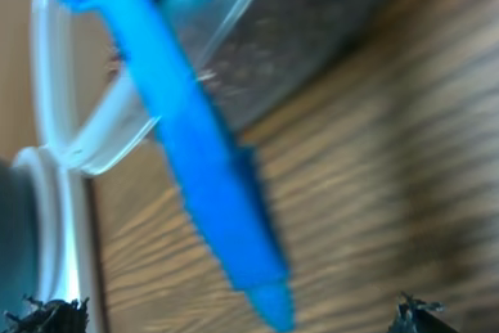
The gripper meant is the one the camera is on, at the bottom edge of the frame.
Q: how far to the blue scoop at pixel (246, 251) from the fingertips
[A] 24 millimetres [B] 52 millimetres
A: [A] 24 millimetres
